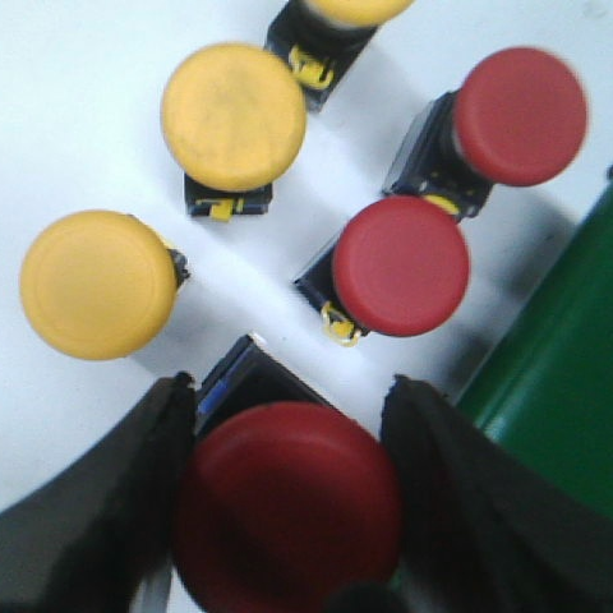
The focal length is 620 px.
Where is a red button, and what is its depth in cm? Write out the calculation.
Position in the image: (520, 114)
Edge pixels: (521, 47), (521, 185)
Size in pixels = 185 - 47 = 138 px
Actual size ~ 3.8 cm
Depth = focal length * actual size / size in pixels = 620 * 3.8 / 138 = 17.1 cm
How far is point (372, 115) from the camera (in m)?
0.247
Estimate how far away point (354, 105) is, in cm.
24.6
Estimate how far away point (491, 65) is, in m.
0.173
